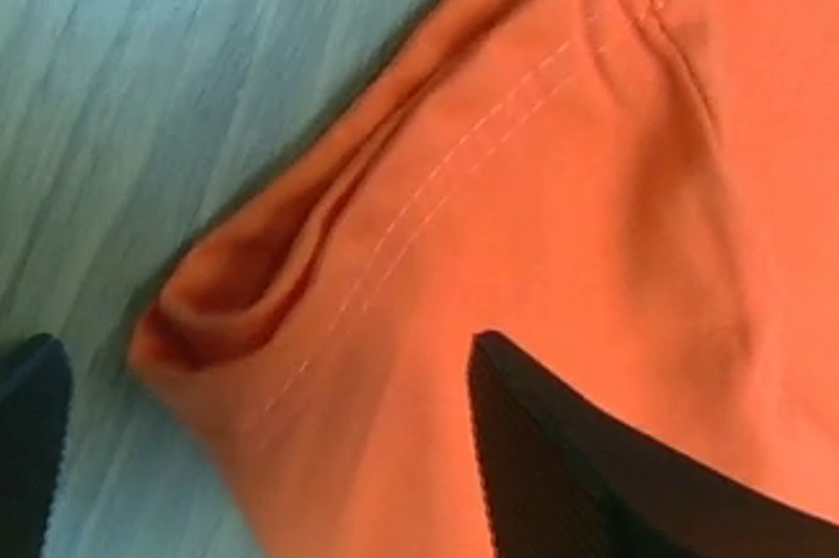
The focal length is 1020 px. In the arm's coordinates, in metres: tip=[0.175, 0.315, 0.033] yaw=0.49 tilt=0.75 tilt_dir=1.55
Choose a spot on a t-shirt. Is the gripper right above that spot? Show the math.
T-shirt: at (749, 138)
Going straight down, the gripper lands at: (242, 338)
Error right in the picture ≈ 0.103 m
Error up in the picture ≈ 0.023 m
Picture right, in the arm's axes = (cos(yaw), sin(yaw)) = (cos(0.49), sin(0.49)) = (0.882, 0.471)
Picture up, in the arm's axes = (-sin(yaw), cos(yaw)) = (-0.471, 0.882)
Move = error right * picture right + error up * picture up = 0.103 * (0.882, 0.471) + 0.023 * (-0.471, 0.882) = (0.080, 0.069) m
New position = tip + move = (0.175, 0.315) + (0.080, 0.069) = (0.255, 0.384) m
Distance to move = sqrt(0.080^2 + 0.069^2) = 0.106 m
Lined up (within 0.02 m)? 0.106 >= 0.02, so no
